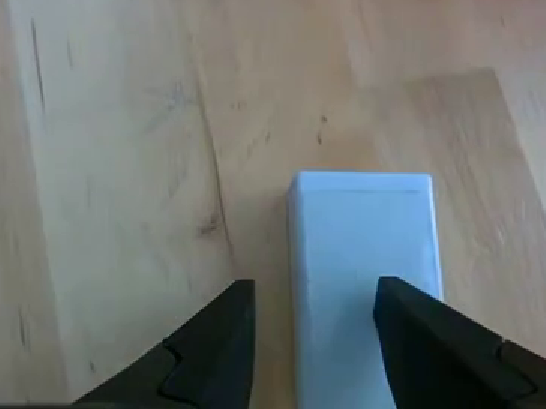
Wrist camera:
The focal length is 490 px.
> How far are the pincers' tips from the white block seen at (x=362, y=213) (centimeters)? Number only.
2.3
